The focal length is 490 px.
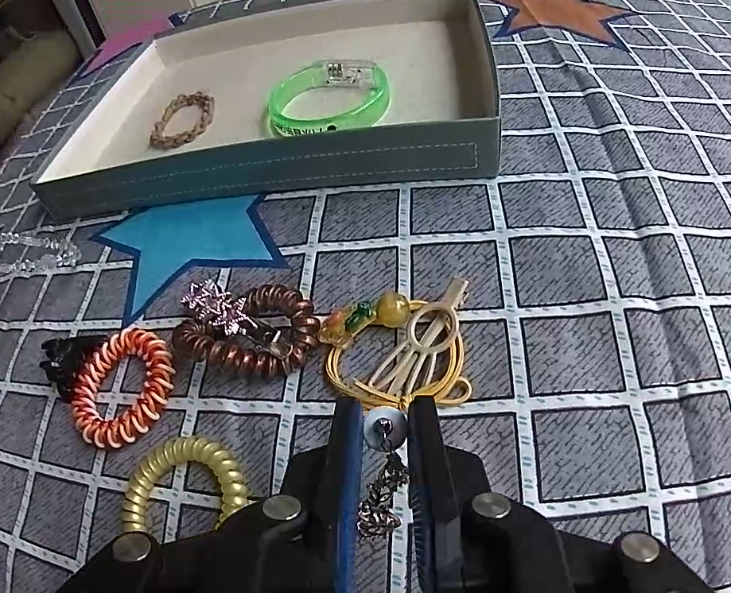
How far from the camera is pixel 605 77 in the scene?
0.909 feet

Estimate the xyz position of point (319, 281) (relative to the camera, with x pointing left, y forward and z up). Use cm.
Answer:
(2.0, 21.6, 0.6)

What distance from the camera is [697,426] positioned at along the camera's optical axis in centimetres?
14.4

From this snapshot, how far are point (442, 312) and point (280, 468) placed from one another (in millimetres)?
85

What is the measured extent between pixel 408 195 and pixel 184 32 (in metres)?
0.304

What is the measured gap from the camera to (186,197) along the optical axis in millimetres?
263

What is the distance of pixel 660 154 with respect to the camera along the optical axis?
22.6 centimetres

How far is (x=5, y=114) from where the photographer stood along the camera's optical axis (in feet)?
2.565

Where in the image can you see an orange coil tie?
(120, 388)

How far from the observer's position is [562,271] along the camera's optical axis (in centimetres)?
19.4

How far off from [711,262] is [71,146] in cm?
40.1

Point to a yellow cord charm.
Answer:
[402,352]

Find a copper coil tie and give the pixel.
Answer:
(247, 340)

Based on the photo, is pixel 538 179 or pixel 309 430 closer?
pixel 309 430

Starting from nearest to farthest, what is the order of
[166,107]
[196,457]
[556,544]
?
[556,544], [196,457], [166,107]

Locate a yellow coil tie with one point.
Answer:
(184, 483)

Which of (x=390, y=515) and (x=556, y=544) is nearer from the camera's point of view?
(x=556, y=544)

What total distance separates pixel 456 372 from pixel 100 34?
4.209ft

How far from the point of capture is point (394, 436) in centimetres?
12.7

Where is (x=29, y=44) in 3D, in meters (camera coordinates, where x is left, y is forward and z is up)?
(0.856, 0.895, 0.630)

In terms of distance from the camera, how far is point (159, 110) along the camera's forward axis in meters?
0.345
